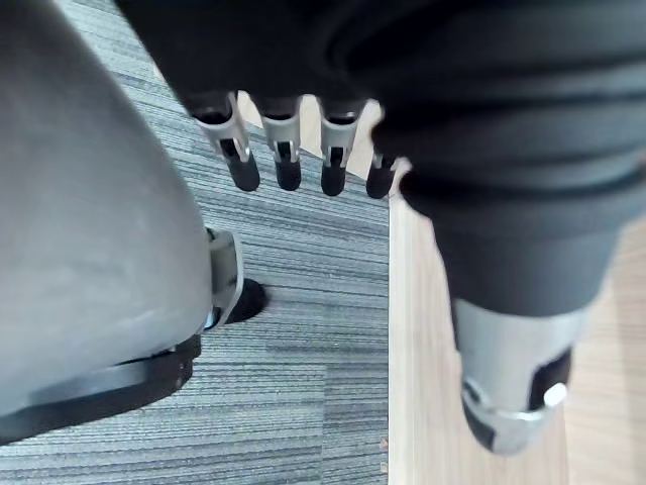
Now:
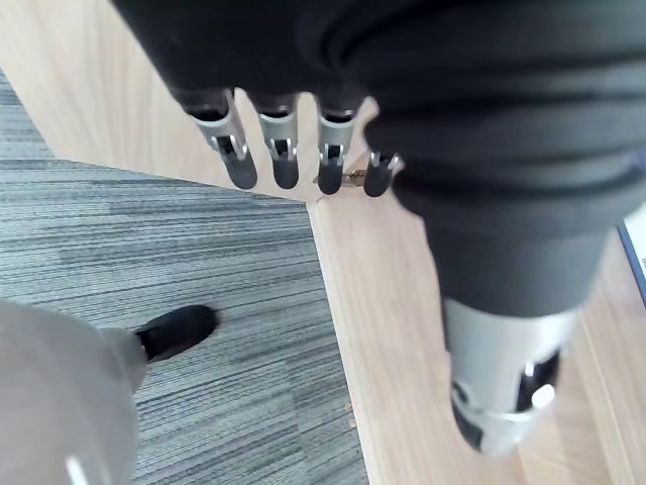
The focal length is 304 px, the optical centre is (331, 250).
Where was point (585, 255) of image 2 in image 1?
on the gripper
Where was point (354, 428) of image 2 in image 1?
[385, 474]
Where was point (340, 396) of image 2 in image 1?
[377, 429]
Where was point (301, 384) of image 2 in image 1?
[336, 399]
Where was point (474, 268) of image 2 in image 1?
on the gripper
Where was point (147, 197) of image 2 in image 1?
hidden
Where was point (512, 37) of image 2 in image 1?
on the gripper
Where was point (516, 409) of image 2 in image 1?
on the gripper
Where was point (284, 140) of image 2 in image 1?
on the gripper
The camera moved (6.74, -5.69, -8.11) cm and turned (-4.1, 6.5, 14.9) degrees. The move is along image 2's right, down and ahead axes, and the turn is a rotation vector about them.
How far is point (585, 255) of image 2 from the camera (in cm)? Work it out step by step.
Same point in image 1: it moves with the camera, so can't triangulate
Estimated depth ≈ 4.4 cm
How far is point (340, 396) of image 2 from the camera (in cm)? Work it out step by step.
Same point in image 1: (377, 429)
Lens distortion: small
Without the rotation = (377, 429) rotated by (4.1, -6.5, -14.9) degrees = (381, 386)
Disparity in x = 381 - 340 = 41 px
Pixels from centre = 381 - 331 = 50 px
Depth = (focal length × move right - pixels from centre × move ahead) / disparity = (304 × 6.74 - 50 × (-8.11)) / 41 = (2048.96 - (-405.5)) / 41 = 2454.46 / 41 = 59.9 cm
